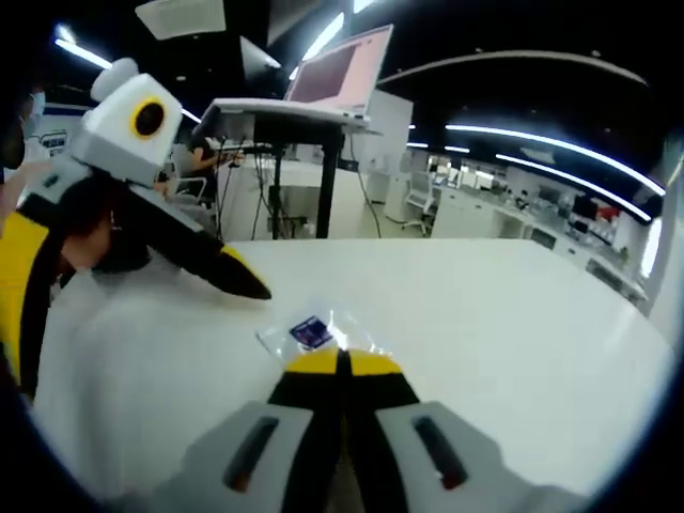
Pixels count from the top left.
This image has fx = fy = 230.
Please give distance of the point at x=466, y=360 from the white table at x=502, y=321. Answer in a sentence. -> The real-world distance between the point at x=466, y=360 and the white table at x=502, y=321 is approximately 8.2 cm.
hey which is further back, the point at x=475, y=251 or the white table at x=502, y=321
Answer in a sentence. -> Of the point at x=475, y=251 and the white table at x=502, y=321, the one farther from the camera is the point at x=475, y=251.
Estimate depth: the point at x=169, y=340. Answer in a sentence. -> The estimated depth of the point at x=169, y=340 from the camera is 10.4 cm.
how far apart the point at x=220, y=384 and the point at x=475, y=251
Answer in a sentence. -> The real-world distance between the point at x=220, y=384 and the point at x=475, y=251 is approximately 41.3 cm.
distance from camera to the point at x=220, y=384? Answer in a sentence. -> The point at x=220, y=384 lies at roughly 9.0 cm from the camera.
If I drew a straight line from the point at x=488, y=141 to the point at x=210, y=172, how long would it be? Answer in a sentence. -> The distance of the point at x=488, y=141 from the point at x=210, y=172 is about 520.1 cm.
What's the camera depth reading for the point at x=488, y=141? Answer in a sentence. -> The point at x=488, y=141 lies at roughly 372.6 cm from the camera.
